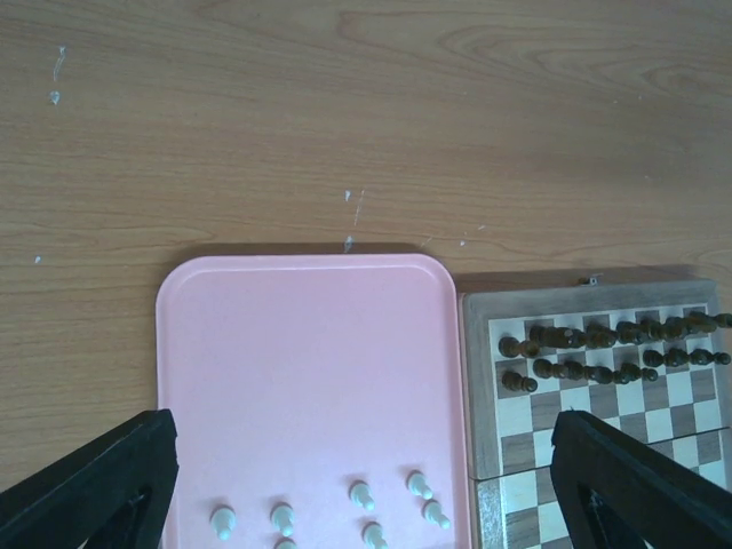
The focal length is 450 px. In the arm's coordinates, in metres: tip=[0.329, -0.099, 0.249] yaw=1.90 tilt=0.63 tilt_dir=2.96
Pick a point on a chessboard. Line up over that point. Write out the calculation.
Chessboard: at (675, 412)
Spot straight below the gripper: (253, 358)
Error right in the picture ≈ 0.380 m
Error up in the picture ≈ -0.058 m
Picture right, in the arm's axes = (cos(yaw), sin(yaw)) = (cos(1.90), sin(1.90)) = (-0.323, 0.946)
Picture up, in the arm's axes = (-sin(yaw), cos(yaw)) = (-0.946, -0.323)
Move = error right · picture right + error up · picture up = 0.380 · (-0.323, 0.946) + (-0.058) · (-0.946, -0.323) = (-0.068, 0.378) m
Target = tip + move = (0.329, -0.099) + (-0.068, 0.378) = (0.261, 0.279) m
Distance to move = √((-0.068)² + 0.378²) = 0.384 m
Lined up before the move (within 0.02 m)? 0.384 ≥ 0.02, so no
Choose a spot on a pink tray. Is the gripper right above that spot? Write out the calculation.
Pink tray: at (309, 371)
Spot straight below the gripper: (253, 358)
Error right in the picture ≈ 0.040 m
Error up in the picture ≈ -0.010 m
Picture right, in the arm's axes = (cos(yaw), sin(yaw)) = (cos(1.90), sin(1.90)) = (-0.323, 0.946)
Picture up, in the arm's axes = (-sin(yaw), cos(yaw)) = (-0.946, -0.323)
Move = error right · picture right + error up · picture up = 0.040 · (-0.323, 0.946) + (-0.010) · (-0.946, -0.323) = (-0.003, 0.041) m
Target = tip + move = (0.329, -0.099) + (-0.003, 0.041) = (0.326, -0.058) m
Distance to move = √((-0.003)² + 0.041²) = 0.041 m
Lined up (within 0.02 m)? 0.041 ≥ 0.02, so no
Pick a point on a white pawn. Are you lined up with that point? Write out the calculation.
White pawn: at (359, 494)
Spot straight below the gripper: (253, 358)
Error right in the picture ≈ 0.078 m
Error up in the picture ≈ -0.101 m
Picture right, in the arm's axes = (cos(yaw), sin(yaw)) = (cos(1.90), sin(1.90)) = (-0.323, 0.946)
Picture up, in the arm's axes = (-sin(yaw), cos(yaw)) = (-0.946, -0.323)
Move = error right · picture right + error up · picture up = 0.078 · (-0.323, 0.946) + (-0.101) · (-0.946, -0.323) = (0.070, 0.106) m
Target = tip + move = (0.329, -0.099) + (0.070, 0.106) = (0.399, 0.007) m
Distance to move = √(0.070² + 0.106²) = 0.127 m
Lined up (within 0.02 m)? 0.127 ≥ 0.02, so no
